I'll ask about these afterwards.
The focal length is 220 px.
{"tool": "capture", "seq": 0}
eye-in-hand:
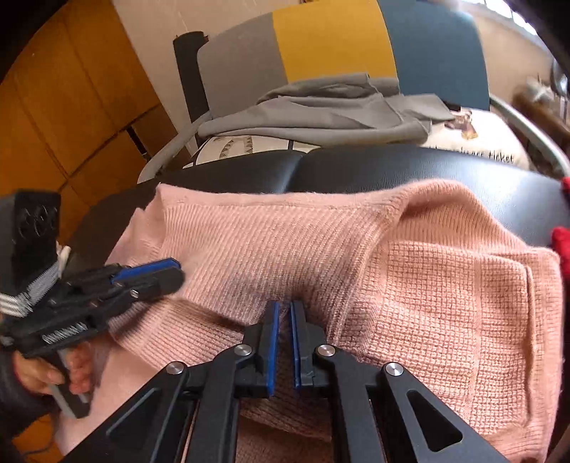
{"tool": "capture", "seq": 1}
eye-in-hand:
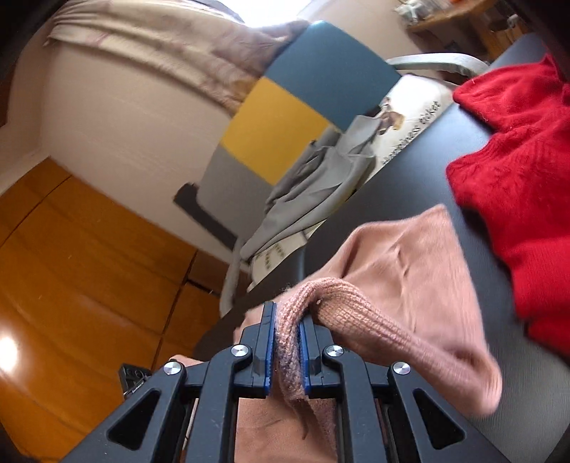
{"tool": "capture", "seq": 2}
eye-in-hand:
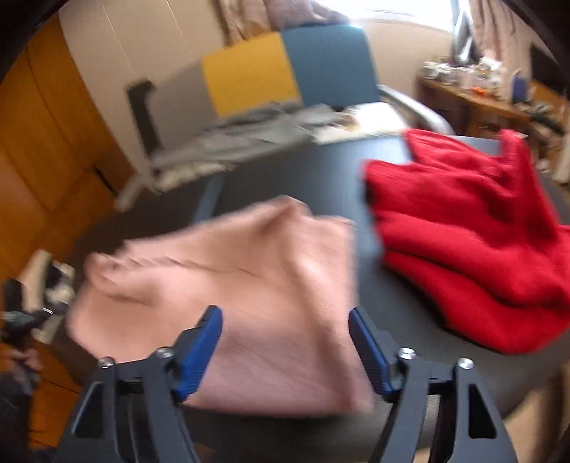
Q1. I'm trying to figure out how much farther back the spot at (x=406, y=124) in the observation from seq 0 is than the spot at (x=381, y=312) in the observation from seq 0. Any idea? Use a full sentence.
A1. Seen from the camera, the spot at (x=406, y=124) in the observation from seq 0 lies further off than the spot at (x=381, y=312) in the observation from seq 0 by about 0.282 m.

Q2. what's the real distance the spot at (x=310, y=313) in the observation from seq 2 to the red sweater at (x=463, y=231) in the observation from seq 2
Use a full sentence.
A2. The direct distance between the spot at (x=310, y=313) in the observation from seq 2 and the red sweater at (x=463, y=231) in the observation from seq 2 works out to 0.196 m.

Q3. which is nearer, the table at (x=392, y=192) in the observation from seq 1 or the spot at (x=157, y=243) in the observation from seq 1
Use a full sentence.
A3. Comparing the table at (x=392, y=192) in the observation from seq 1 and the spot at (x=157, y=243) in the observation from seq 1, the smaller distance from the camera belongs to the table at (x=392, y=192) in the observation from seq 1.

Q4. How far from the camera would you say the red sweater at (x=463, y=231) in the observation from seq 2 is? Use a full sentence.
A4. The camera is separated from the red sweater at (x=463, y=231) in the observation from seq 2 by 0.187 m.

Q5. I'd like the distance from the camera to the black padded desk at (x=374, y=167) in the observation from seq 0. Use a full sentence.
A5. The distance between the lens and the black padded desk at (x=374, y=167) in the observation from seq 0 is 0.219 m.

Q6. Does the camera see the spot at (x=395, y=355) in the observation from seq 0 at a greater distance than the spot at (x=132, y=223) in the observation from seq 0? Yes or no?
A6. no

